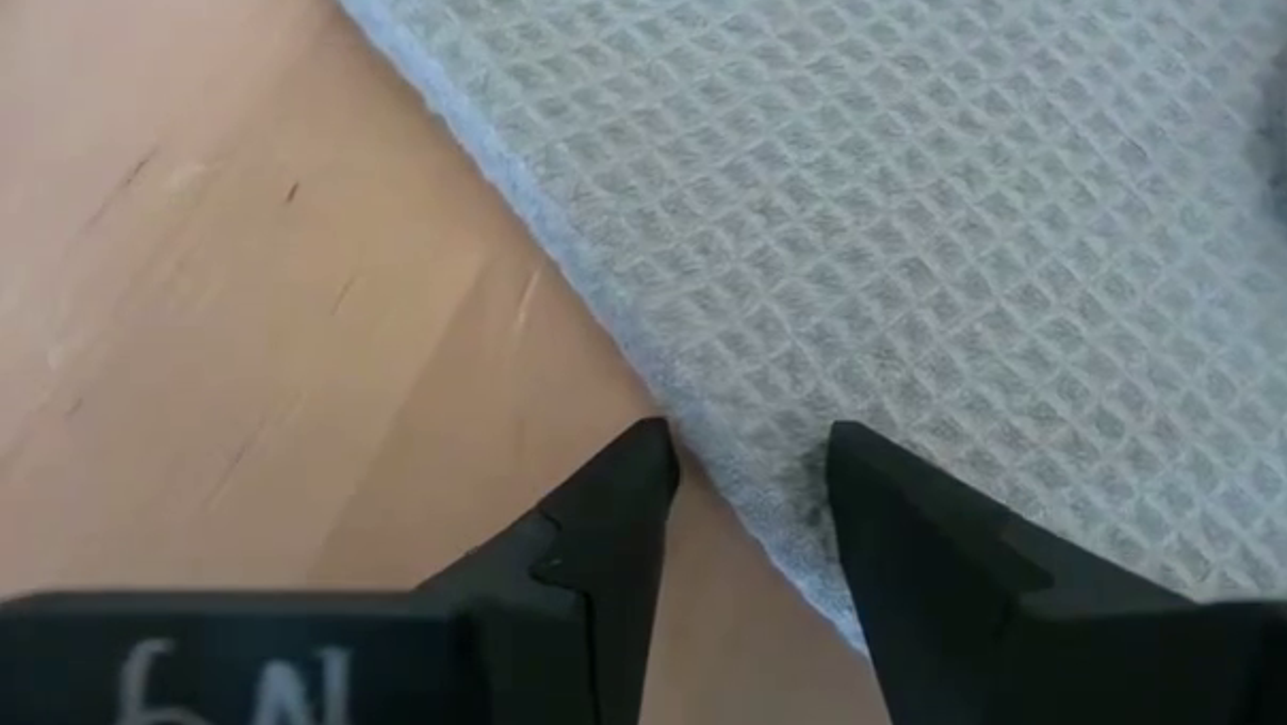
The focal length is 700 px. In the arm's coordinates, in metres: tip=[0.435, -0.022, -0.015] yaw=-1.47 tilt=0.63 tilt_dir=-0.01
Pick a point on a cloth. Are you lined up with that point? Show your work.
Cloth: pixel (887, 190)
Going straight down, the gripper lands at: (749, 475)
Offset right in the picture ≈ 0.025 m
Offset up in the picture ≈ 0.048 m
Picture right, in the arm's axes = (cos(yaw), sin(yaw)) = (cos(-1.47), sin(-1.47)) = (0.101, -0.995)
Picture up, in the arm's axes = (-sin(yaw), cos(yaw)) = (0.995, 0.101)
Move = offset right × picture right + offset up × picture up = 0.025 × (0.101, -0.995) + 0.048 × (0.995, 0.101) = (0.050, -0.020) m
Target = tip + move = (0.435, -0.022) + (0.050, -0.020) = (0.485, -0.042) m
Length of the move = √(0.050² + (-0.020)²) = 0.054 m
Lined up (within 0.02 m)? 0.054 ≥ 0.02, so no
